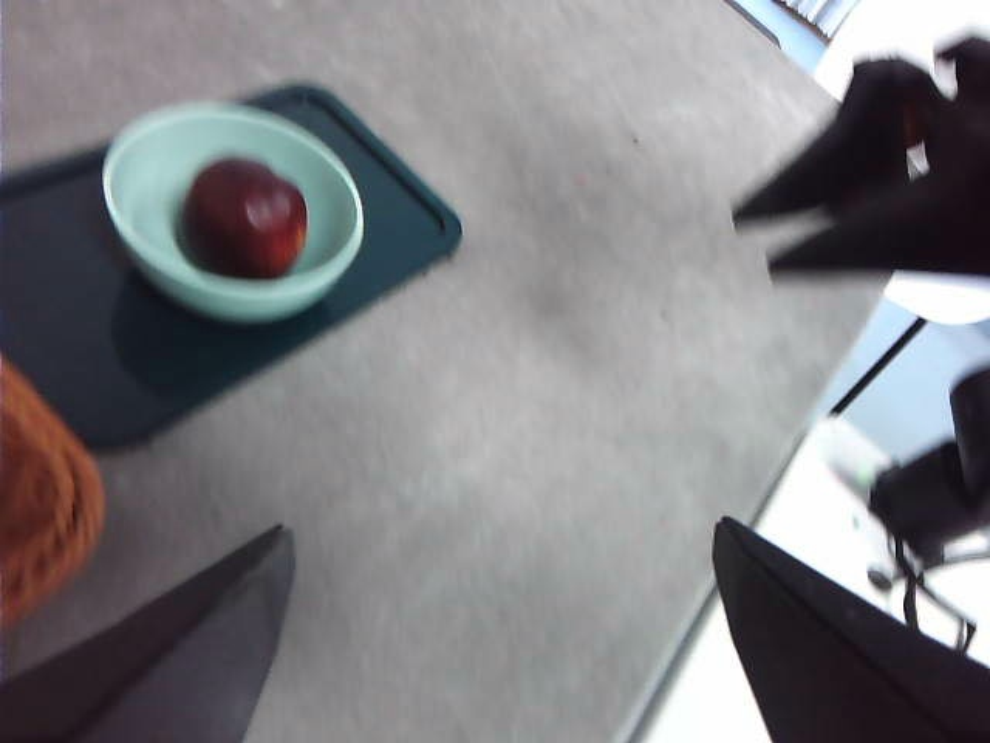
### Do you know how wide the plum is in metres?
0.061

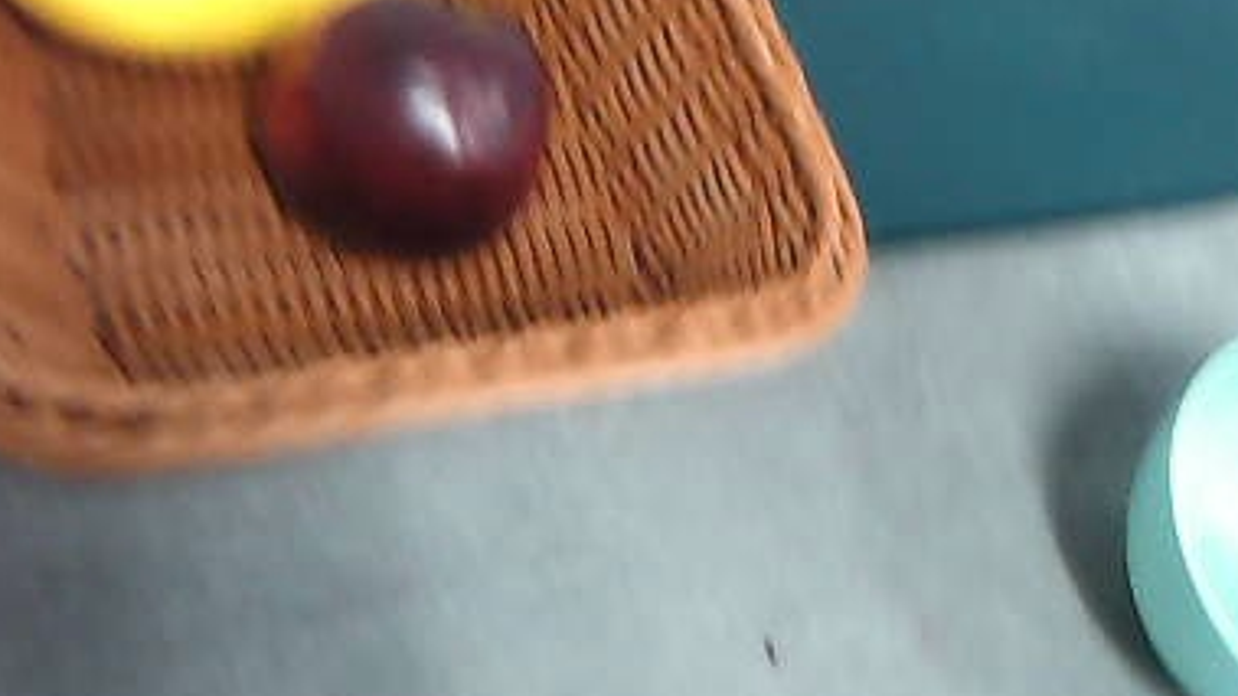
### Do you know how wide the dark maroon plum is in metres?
0.065

